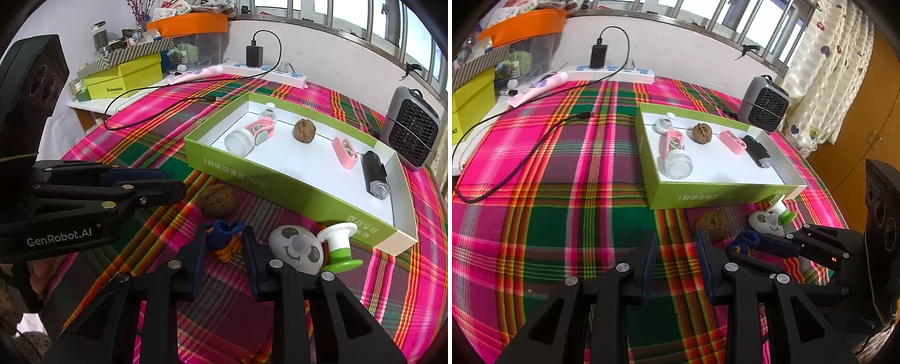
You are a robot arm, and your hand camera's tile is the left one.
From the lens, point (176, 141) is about 20.6 cm away.
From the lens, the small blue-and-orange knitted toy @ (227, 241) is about 10.8 cm away.
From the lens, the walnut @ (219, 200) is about 12.9 cm away.
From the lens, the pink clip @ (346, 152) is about 16.1 cm away.
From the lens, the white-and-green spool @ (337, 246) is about 9.4 cm away.
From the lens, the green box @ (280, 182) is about 12.2 cm away.
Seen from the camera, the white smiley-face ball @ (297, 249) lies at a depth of 9.7 cm.
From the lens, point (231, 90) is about 31.8 cm away.
